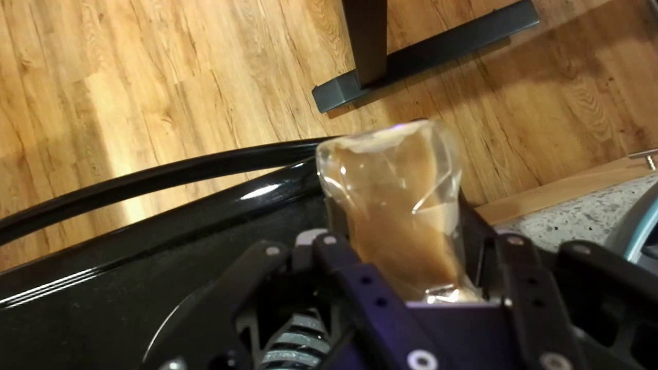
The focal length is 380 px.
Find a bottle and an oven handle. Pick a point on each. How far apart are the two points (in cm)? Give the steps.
Bottle: pixel (396, 206), depth ≈ 15.6 cm
Oven handle: pixel (154, 169), depth ≈ 37.2 cm
Difference in the image plane ≈ 20.3 cm
Depth difference = 37.2 − 15.6 = 21.6 cm
Straight-line distance = √(difference in the image plane² + depth difference²) = √(20.3² + 21.6²) = 29.6 cm
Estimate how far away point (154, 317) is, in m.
0.281
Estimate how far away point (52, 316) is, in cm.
29.8
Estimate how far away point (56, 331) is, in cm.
29.7
